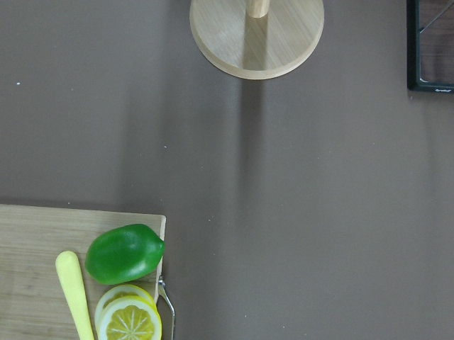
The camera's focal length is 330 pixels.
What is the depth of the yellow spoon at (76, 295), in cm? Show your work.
True size ~ 1.7 cm
Opposite edges: (66, 298), (84, 294)
Size in the image = sqrt((84 - 66)**2 + (298 - 294)**2) = 18 px
Depth = focal length * true size / size in the image = 330 * 1.7 / 18 = 31.2 cm
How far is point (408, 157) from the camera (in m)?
0.354
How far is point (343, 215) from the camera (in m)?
0.345
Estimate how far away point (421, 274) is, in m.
0.336
